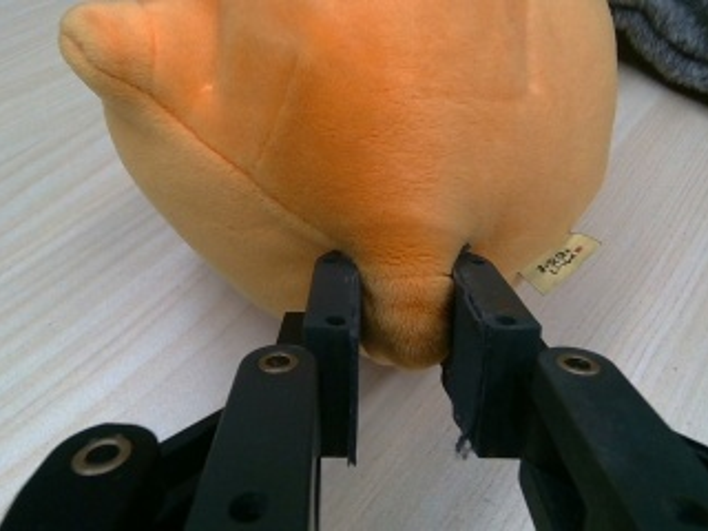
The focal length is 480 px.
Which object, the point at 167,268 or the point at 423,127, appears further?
the point at 167,268

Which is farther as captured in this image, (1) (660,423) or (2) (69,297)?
(2) (69,297)

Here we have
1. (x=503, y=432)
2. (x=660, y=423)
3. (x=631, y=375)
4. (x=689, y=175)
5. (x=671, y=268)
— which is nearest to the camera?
(x=660, y=423)

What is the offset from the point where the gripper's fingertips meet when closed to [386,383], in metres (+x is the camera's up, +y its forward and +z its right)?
(-0.030, 0.037, -0.001)

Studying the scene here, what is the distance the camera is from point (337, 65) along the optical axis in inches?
3.81

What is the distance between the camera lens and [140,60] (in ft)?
0.287

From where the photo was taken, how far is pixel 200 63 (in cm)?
9.0

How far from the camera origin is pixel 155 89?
0.090 metres

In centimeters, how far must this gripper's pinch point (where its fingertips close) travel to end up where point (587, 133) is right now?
6.0

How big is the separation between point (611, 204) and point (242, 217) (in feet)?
0.537

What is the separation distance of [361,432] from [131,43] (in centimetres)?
11.3

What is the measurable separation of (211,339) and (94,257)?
57 mm

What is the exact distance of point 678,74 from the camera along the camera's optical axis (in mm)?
234

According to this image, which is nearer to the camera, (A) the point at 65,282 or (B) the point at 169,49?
(B) the point at 169,49

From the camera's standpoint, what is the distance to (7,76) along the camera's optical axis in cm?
23.4

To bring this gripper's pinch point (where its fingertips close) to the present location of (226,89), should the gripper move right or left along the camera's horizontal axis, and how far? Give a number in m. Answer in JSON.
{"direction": "left", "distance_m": 0.034}

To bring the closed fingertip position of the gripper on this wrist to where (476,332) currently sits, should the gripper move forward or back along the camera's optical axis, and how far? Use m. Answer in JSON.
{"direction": "back", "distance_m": 0.038}

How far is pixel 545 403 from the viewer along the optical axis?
0.217ft

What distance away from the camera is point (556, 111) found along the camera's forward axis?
0.368ft

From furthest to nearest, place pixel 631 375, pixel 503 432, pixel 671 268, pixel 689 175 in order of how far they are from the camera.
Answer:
pixel 689 175
pixel 671 268
pixel 631 375
pixel 503 432

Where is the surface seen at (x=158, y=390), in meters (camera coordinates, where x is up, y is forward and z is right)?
(-0.038, 0.147, -0.060)

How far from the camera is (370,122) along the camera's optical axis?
3.83 inches

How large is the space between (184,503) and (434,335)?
50mm

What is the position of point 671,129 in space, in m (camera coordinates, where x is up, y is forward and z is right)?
(0.065, 0.226, 0.152)

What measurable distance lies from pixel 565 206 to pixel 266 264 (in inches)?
2.81

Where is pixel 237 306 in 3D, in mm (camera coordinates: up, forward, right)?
(-14, 164, -39)

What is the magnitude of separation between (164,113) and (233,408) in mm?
60
